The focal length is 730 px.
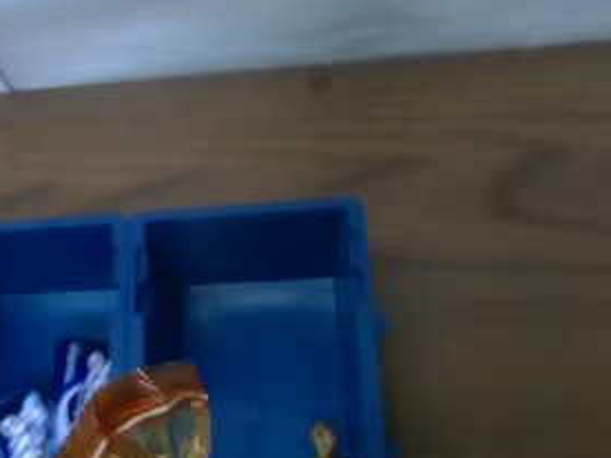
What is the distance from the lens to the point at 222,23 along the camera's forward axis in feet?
1.201

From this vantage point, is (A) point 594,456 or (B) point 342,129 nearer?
(A) point 594,456

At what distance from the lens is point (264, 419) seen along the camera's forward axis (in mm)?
349

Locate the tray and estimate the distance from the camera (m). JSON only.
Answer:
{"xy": [255, 240], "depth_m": 0.329}

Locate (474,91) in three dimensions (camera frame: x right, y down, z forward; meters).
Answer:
(0.090, -0.075, 0.424)

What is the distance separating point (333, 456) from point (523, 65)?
0.791 feet

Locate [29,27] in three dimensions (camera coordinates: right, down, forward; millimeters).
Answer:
(-139, -102, 355)

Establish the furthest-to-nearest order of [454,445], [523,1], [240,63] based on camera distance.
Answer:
[240,63] → [523,1] → [454,445]

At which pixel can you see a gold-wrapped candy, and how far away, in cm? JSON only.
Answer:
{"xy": [145, 450], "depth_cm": 9.1}

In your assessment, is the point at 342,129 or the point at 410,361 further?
the point at 342,129

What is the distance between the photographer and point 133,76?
1.355ft

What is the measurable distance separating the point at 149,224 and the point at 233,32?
4.78 inches

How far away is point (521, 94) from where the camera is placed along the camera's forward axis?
16.71 inches

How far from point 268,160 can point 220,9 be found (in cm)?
8.7

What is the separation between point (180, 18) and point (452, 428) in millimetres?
237

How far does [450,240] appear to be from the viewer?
0.390 meters

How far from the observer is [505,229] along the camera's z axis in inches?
15.47

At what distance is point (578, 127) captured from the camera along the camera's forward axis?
416mm

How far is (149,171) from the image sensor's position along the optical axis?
40.4 centimetres
